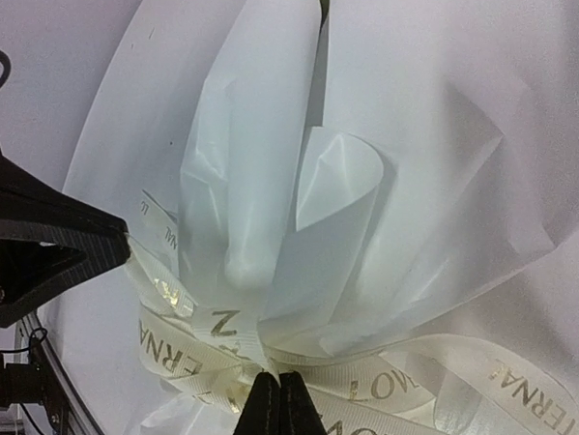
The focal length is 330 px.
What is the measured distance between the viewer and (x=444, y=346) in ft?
0.45

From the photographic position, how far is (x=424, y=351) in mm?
142

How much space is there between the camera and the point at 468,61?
158mm

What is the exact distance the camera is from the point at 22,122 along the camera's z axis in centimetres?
42.7

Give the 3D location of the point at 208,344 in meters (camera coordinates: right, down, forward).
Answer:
(-0.030, 0.047, 0.114)

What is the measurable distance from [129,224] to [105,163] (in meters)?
0.14

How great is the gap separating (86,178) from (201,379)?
0.43 metres

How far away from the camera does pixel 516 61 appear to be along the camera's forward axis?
138 millimetres

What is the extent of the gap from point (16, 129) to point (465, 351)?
25.67 inches

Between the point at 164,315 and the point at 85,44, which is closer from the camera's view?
the point at 164,315

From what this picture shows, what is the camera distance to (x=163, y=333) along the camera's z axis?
11.9 centimetres

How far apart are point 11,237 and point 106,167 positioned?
0.34 meters

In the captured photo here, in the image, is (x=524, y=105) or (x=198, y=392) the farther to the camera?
(x=524, y=105)

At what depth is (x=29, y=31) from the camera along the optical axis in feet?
1.28

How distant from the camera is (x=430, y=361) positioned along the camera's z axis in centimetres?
14.1

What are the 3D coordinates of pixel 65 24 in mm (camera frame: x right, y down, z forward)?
(-405, -354, 440)

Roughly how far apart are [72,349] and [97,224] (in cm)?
36.9

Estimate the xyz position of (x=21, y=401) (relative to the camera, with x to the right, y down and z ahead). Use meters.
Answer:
(-0.385, 0.269, 0.320)

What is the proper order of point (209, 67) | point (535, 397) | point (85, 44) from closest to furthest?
point (535, 397) → point (209, 67) → point (85, 44)

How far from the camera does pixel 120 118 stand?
401 mm

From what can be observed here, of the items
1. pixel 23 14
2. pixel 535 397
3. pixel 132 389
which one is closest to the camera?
pixel 535 397

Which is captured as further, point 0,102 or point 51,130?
point 51,130

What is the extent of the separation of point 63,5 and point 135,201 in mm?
463
